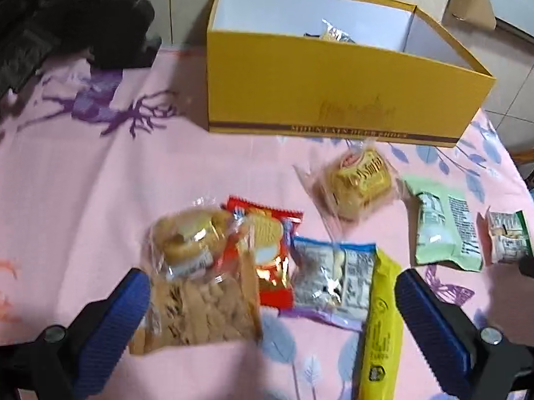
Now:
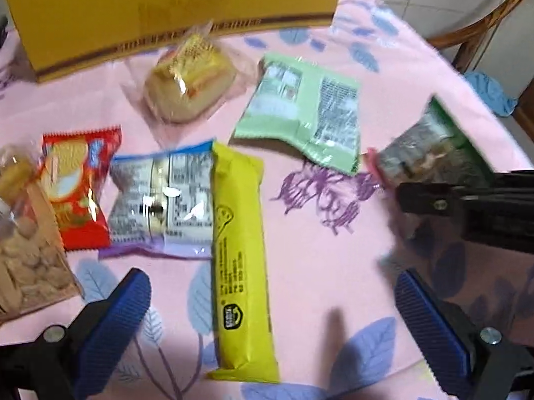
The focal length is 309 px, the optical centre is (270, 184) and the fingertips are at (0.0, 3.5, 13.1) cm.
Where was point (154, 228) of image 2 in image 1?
[330, 304]
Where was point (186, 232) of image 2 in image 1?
[350, 311]
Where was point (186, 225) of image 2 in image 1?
[352, 306]
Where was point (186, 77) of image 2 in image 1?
[366, 190]
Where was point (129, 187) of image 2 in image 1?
[317, 270]
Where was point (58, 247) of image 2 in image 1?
[253, 304]
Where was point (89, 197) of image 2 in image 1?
[283, 269]
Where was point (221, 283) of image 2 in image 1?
[371, 350]
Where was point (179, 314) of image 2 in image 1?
[332, 366]
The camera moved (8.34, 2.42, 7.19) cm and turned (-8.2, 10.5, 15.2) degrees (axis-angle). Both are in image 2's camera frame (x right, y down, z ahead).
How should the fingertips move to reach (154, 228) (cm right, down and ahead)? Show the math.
Same point in image 1: (330, 304)
Lens distortion: too large to triangulate
Depth ≈ 15.7 cm
Right of the camera ≈ -6.2 cm
Down from the camera ≈ 2.4 cm
From the fingertips = (right, down, depth) - fingertips = (-6.2, 2.4, 15.7) - (0.0, 3.5, 13.1) = (-6.2, -1.1, 2.6) cm
Between the fingers? no
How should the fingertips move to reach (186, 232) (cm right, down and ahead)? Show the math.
Same point in image 1: (350, 311)
Lens distortion: too large to triangulate
Depth ≈ 16.0 cm
Right of the camera ≈ -4.5 cm
Down from the camera ≈ 2.6 cm
From the fingertips = (right, down, depth) - fingertips = (-4.5, 2.6, 16.0) - (0.0, 3.5, 13.1) = (-4.5, -0.9, 2.9) cm
Between the fingers? no
